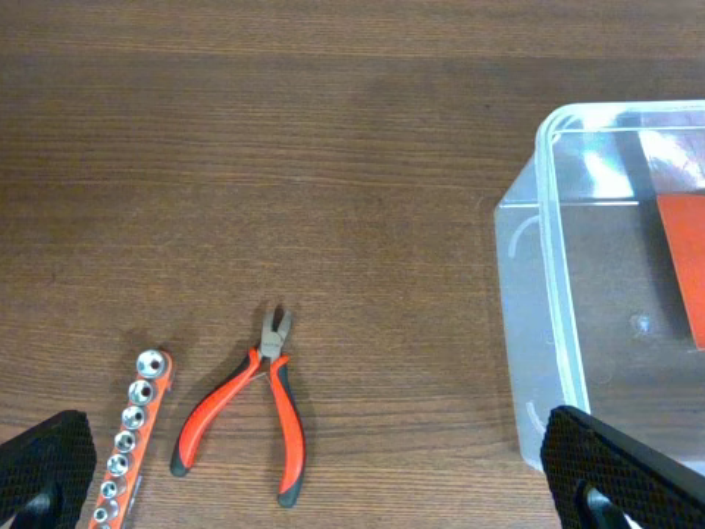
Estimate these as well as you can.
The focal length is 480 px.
If the robot picked up the container at x=602, y=353, which way would it have to carry it in the image to reach the orange socket rail at x=119, y=487, down or up?
(A) down
(B) up
-> (A)
Left or right: which lateral move takes the gripper away from the container at x=602, y=353?
(A) left
(B) right
-> (A)
In the image, should the orange socket rail at x=119, y=487 move up or down to reach the red-handled pliers at x=266, y=351?
(A) down
(B) up
-> (B)
